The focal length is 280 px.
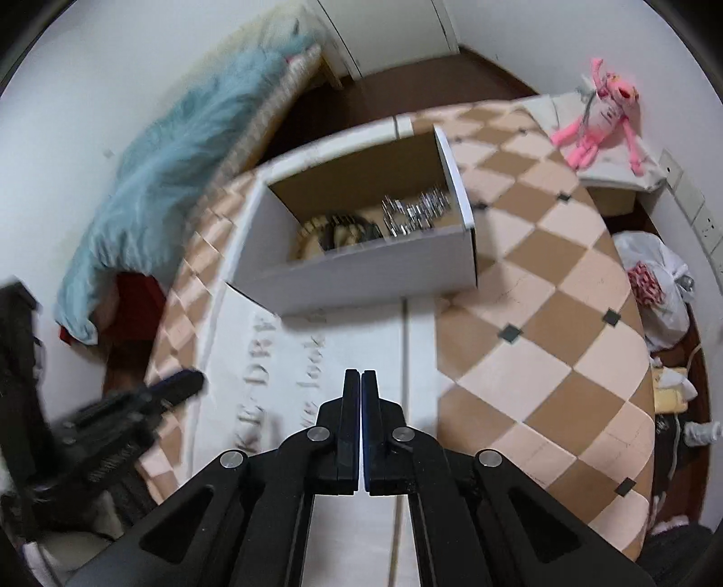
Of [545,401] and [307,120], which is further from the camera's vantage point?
[307,120]

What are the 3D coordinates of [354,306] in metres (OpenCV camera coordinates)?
(-0.004, -0.001, 0.231)

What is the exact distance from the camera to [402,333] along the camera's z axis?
20.4 cm

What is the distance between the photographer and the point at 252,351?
0.838 feet

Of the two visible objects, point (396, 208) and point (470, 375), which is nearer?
point (470, 375)

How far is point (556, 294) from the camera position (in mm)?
165

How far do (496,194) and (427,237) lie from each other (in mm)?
135

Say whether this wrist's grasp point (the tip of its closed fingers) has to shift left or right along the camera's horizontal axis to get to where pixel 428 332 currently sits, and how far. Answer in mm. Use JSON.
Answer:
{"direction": "right", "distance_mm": 49}

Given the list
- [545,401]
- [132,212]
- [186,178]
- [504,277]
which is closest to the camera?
[545,401]

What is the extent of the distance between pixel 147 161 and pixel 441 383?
0.738 meters

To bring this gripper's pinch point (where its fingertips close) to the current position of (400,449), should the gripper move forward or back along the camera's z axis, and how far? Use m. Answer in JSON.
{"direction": "back", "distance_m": 0.052}

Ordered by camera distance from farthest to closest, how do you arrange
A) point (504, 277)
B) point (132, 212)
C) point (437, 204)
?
point (132, 212)
point (437, 204)
point (504, 277)

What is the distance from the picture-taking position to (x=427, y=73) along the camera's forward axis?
136.8 centimetres

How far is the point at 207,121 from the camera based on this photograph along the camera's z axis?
0.547 m

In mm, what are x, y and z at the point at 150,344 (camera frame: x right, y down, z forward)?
(-966, 173, 1017)

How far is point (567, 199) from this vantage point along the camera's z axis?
0.614ft

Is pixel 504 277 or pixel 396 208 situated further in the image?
pixel 396 208

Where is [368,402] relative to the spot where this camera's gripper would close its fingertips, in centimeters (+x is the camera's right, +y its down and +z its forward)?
(0.2, -0.1, -2.8)

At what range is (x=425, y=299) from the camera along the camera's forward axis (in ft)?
0.683

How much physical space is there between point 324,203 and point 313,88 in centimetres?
237.3

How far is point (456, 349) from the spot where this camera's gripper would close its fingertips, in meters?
0.085

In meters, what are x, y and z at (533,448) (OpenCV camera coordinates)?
(0.109, 0.088, 0.132)

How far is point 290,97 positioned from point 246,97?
36.6 centimetres

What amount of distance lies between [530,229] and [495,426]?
15.7 cm

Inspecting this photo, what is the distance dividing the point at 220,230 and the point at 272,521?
438 mm

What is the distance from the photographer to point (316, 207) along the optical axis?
281mm

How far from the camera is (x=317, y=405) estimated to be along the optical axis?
20.5cm
